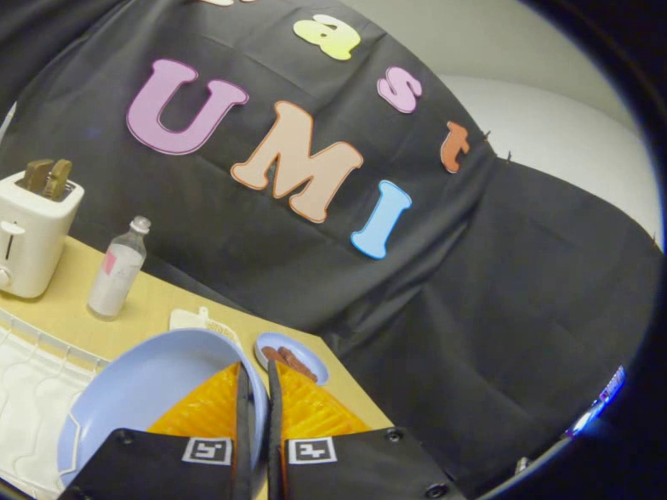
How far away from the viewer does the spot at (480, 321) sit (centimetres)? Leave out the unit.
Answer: 105.0
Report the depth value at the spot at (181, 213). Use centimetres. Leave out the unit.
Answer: 69.0
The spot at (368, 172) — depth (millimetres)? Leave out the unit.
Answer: 976
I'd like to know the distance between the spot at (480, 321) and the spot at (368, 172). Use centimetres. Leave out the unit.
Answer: 83.6
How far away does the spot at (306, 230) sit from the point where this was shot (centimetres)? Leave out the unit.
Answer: 89.6
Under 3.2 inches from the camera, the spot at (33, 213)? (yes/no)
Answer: No
